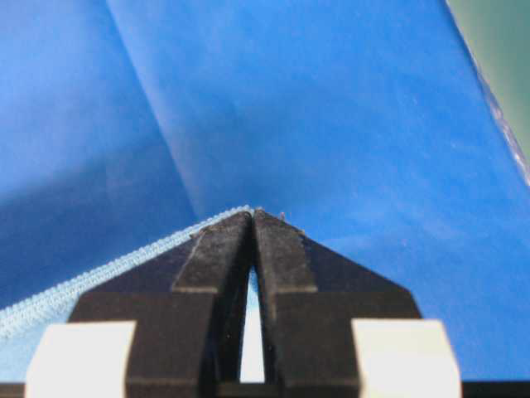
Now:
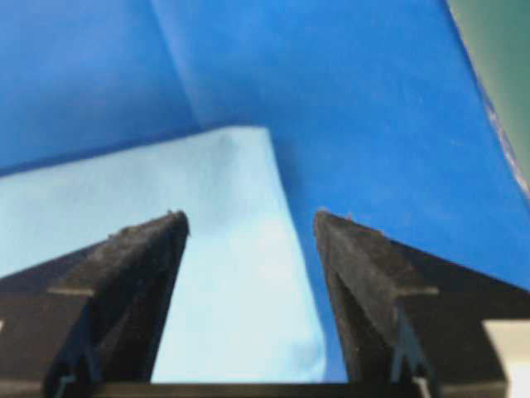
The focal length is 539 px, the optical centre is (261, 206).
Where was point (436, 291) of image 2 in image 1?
on the gripper
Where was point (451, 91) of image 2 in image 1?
[449, 88]
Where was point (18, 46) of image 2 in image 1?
out of view
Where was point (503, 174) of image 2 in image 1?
[513, 178]
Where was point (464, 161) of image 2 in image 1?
[467, 167]
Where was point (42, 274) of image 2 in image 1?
on the gripper
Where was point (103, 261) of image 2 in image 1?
on the gripper
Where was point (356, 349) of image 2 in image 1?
on the gripper
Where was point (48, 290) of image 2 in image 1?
on the gripper
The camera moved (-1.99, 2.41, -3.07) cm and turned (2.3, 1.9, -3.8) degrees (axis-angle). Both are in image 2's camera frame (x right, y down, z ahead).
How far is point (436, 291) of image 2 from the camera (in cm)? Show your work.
In image 1: it moves with the camera, so can't triangulate
Depth ~ 9.0 cm
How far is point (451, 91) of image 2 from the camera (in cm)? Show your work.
In image 1: (449, 88)
Lens distortion: small
Without the rotation = (449, 88) rotated by (-2.3, -1.9, 3.8) degrees = (434, 123)
Shift in y = 123 - 91 = 32 px
Pixels from centre = 123 - 206 = -83 px
Depth = (focal length * move down - pixels from centre * move ahead) / shift = (539 * 2.41 - (-83) * (-3.07)) / 32 = (1298.99 - 254.81) / 32 = 1044.18 / 32 = 32.6 cm
